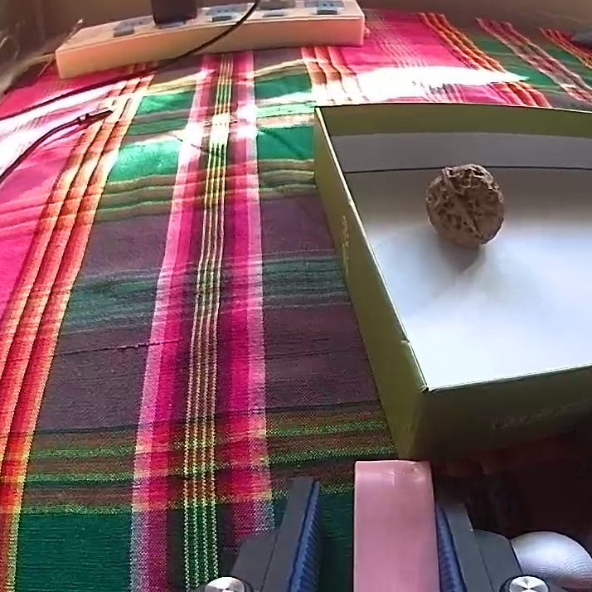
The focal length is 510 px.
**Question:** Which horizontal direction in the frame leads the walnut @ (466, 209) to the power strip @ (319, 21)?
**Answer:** left

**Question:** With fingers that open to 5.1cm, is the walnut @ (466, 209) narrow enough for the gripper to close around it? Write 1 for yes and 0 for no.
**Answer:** 1

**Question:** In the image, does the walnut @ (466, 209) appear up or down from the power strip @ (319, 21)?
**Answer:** down

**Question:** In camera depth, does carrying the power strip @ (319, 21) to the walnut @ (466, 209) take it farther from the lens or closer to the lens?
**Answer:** closer

